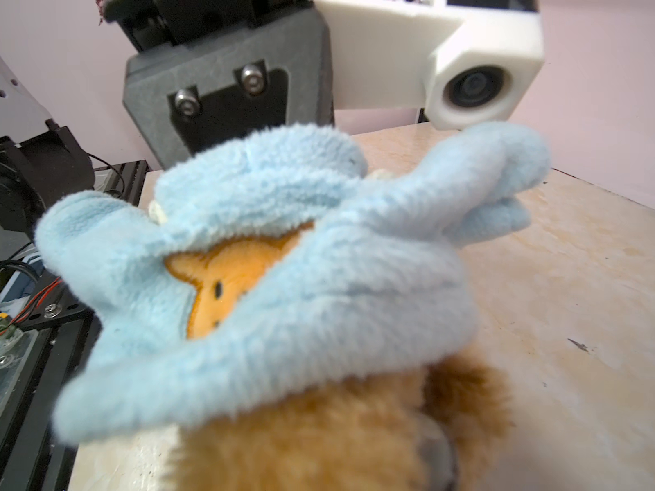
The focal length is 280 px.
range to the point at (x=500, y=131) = 8.3 cm
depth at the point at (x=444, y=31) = 10.1 cm
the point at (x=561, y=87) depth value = 53.6 cm
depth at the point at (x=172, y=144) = 8.2 cm
